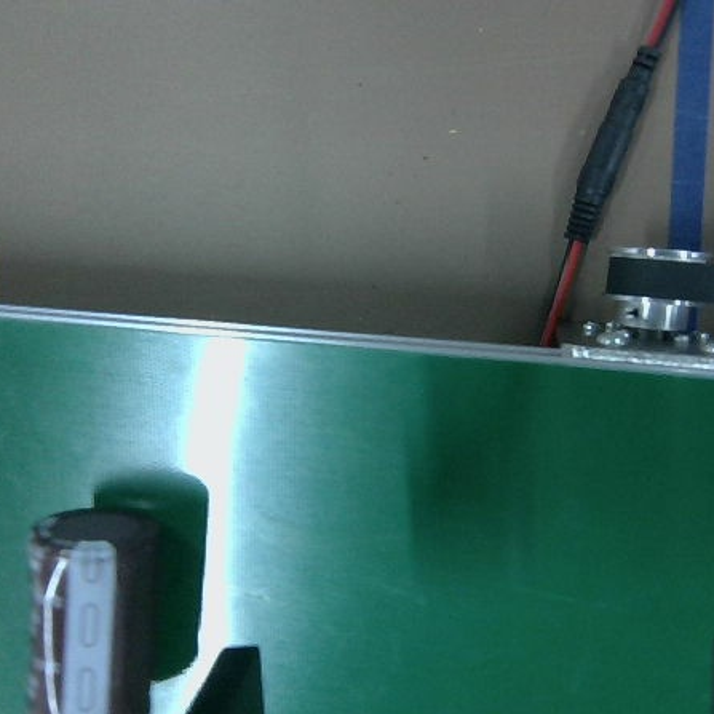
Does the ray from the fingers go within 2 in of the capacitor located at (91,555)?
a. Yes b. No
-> b.
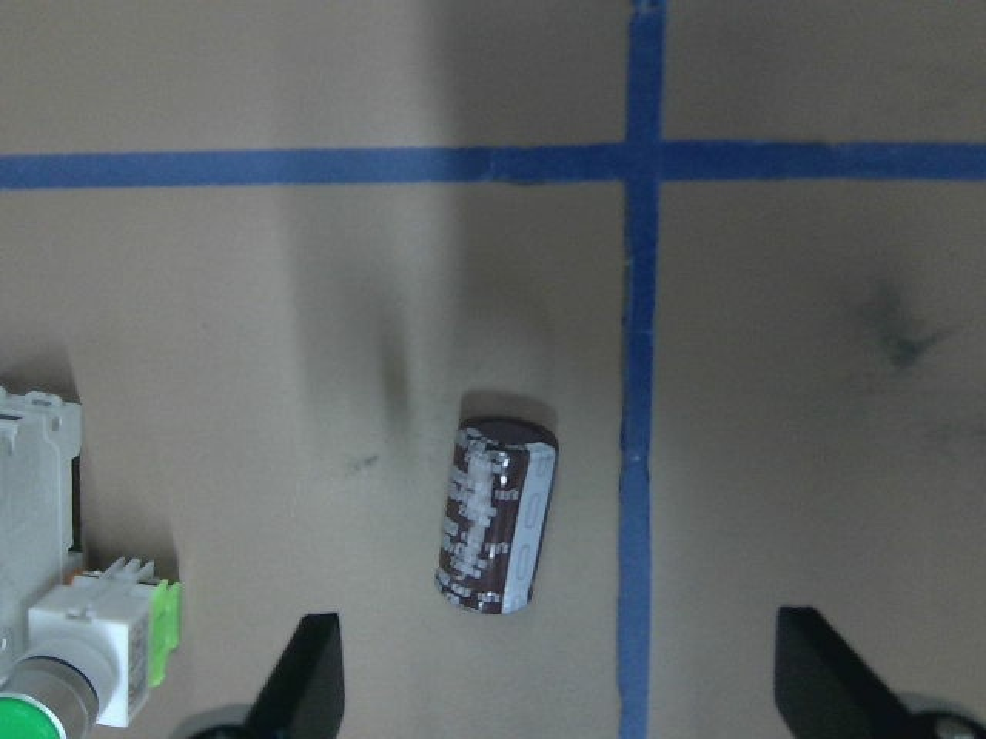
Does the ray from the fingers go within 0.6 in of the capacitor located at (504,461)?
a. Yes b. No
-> b.
